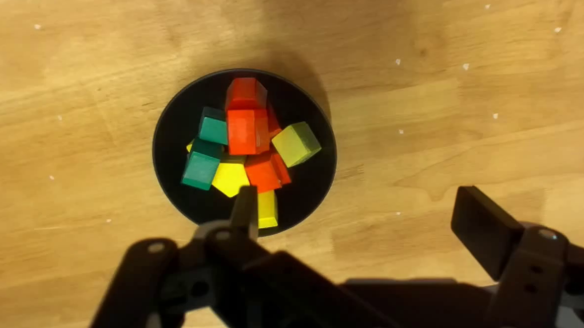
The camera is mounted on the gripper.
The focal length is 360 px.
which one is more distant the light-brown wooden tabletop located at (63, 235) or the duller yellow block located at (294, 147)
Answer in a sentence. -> Comparing how far the light-brown wooden tabletop located at (63, 235) and the duller yellow block located at (294, 147) are from the camera, the farther is the light-brown wooden tabletop.
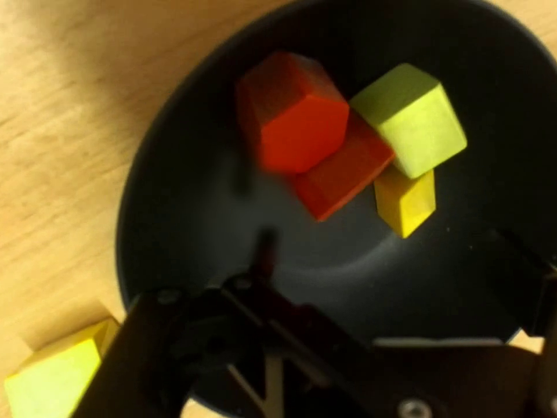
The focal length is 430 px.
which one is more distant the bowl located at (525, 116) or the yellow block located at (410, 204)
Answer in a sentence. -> Comparing how far the bowl located at (525, 116) and the yellow block located at (410, 204) are from the camera, the farther is the yellow block.
